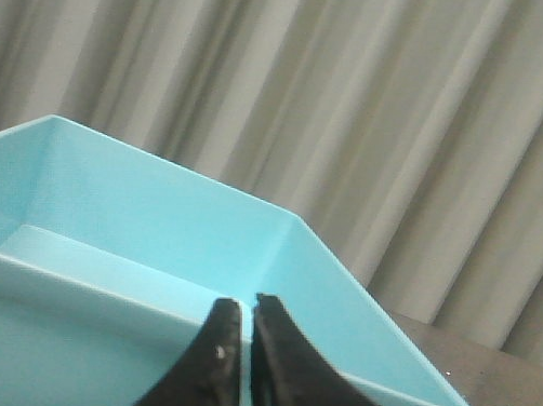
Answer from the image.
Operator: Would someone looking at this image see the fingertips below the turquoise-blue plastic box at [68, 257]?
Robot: yes
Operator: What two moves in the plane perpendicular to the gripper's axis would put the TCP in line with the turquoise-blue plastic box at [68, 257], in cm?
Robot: 14.1 centimetres left, 11.9 centimetres down
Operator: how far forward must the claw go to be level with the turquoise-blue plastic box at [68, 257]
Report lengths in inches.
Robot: 11.9 inches
